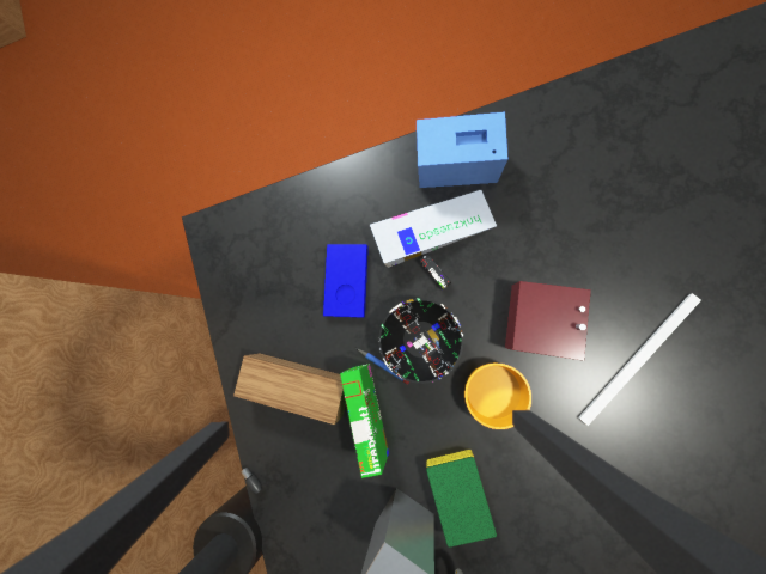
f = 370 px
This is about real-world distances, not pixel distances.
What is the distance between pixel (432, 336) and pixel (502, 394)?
115 mm

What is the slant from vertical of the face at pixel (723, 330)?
90 deg

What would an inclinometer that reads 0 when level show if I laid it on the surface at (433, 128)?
0 deg

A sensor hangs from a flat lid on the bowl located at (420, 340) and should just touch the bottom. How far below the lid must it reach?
42 mm

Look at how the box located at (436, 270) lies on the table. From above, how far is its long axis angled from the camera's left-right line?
52 deg

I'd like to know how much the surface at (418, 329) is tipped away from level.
1 deg

